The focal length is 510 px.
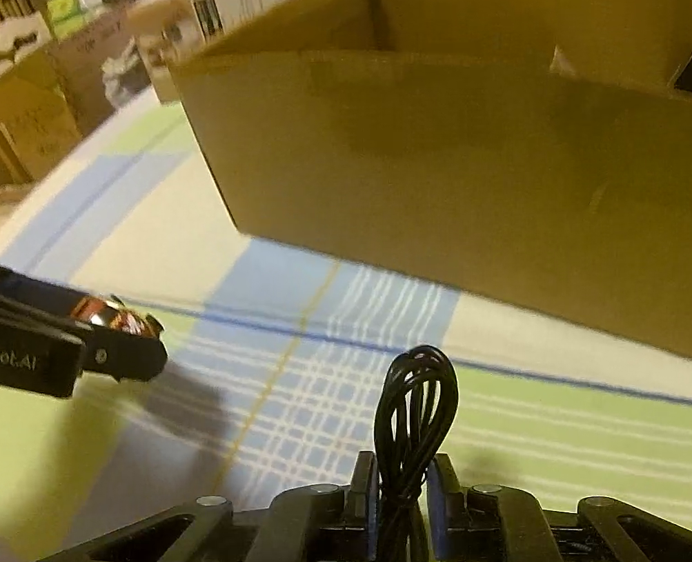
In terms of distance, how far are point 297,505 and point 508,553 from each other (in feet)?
0.12

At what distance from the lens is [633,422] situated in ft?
0.62

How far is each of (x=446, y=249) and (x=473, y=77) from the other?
0.310ft

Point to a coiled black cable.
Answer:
(414, 397)

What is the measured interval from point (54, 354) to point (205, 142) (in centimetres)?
18.5

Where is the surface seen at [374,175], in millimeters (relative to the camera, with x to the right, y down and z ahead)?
(12, -49, 236)

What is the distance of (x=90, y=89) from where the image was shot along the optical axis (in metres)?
1.04

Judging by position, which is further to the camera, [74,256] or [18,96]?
[18,96]

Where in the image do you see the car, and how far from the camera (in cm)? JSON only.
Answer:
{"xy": [118, 314], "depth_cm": 20.9}

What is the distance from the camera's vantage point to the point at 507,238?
0.717 feet

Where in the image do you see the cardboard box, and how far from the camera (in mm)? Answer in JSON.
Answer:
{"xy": [508, 176], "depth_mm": 194}

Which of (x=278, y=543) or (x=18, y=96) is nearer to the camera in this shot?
(x=278, y=543)

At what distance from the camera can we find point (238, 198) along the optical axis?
0.31 m

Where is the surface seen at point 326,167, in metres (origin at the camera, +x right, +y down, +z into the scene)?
(-0.010, -0.056, 0.249)

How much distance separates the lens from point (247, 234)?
338 millimetres

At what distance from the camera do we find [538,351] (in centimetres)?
22.7

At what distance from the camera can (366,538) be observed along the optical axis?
87mm

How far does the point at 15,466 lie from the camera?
243 mm

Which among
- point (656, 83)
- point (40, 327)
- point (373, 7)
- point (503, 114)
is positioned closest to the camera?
point (40, 327)

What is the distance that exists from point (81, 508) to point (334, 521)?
196mm
